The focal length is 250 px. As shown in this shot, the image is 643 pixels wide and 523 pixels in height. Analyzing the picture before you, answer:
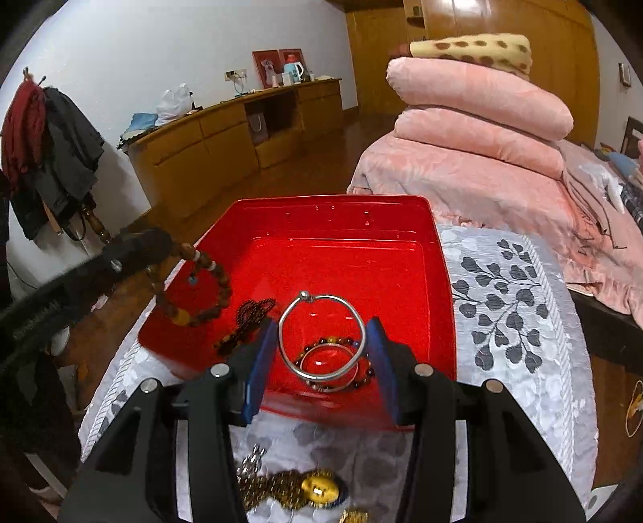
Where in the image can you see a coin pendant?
(306, 489)

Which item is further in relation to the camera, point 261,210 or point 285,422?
point 261,210

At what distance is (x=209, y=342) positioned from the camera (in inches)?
9.21

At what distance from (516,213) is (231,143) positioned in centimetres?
164.1

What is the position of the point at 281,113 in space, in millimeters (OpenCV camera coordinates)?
(-368, -1371, 1929)

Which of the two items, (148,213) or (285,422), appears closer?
(285,422)

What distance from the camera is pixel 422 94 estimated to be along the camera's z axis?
607 millimetres

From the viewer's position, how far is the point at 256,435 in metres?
0.161

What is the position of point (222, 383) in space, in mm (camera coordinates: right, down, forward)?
(-33, 39, 70)

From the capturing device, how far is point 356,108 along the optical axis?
3291 mm

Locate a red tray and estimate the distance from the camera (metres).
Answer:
(446, 306), 0.164 metres

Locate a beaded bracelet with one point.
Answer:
(354, 380)

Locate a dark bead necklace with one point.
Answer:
(245, 322)

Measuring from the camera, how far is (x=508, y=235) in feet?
0.926

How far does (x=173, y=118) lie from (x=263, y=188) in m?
0.809

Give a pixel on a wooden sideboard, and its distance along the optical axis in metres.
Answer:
(225, 141), 1.420 metres

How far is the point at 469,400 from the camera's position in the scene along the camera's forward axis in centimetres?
6.3

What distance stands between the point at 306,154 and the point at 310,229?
189.8cm

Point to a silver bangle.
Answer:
(322, 338)

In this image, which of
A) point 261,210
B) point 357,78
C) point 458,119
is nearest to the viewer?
point 261,210

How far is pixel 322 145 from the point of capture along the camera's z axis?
2.142 meters

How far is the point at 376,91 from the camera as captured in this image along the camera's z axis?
296.1cm

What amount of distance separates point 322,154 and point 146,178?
1.399 metres
